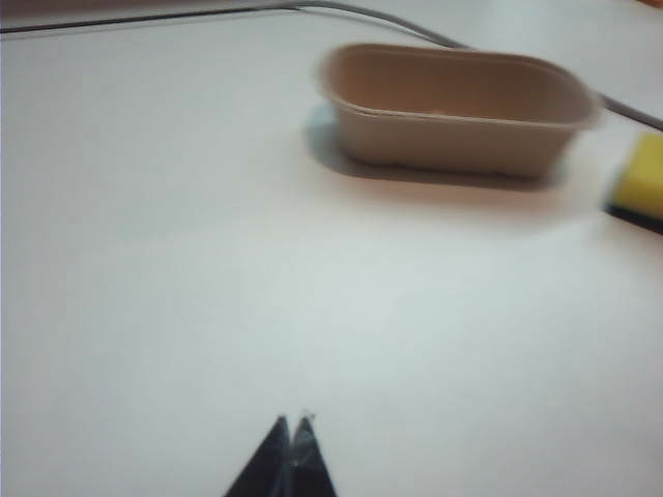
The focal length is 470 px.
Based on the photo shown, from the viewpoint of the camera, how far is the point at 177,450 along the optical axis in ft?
0.592

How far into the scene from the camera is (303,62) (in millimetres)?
439

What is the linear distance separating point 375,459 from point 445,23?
1.650 feet

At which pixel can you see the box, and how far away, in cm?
(457, 108), 37.0 cm

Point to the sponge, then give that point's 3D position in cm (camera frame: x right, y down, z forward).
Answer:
(642, 178), at (18.2, -4.3, 28.5)

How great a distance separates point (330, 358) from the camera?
0.701 feet

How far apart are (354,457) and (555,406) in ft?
0.298

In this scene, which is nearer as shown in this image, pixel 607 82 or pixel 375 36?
pixel 607 82

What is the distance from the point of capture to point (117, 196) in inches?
11.23

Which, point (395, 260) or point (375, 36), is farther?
point (375, 36)

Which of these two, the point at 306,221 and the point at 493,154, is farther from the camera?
the point at 493,154

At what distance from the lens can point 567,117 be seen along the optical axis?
334 millimetres

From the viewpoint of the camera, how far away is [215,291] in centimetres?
23.7

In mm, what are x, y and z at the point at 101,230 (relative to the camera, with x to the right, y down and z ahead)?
(-133, -11, 263)

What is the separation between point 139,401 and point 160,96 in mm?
264

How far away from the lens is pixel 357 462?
0.182 metres

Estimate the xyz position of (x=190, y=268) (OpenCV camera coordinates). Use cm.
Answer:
(-7.9, 1.0, 24.7)

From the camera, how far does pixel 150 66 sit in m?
0.411

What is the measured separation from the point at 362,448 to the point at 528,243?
0.527ft
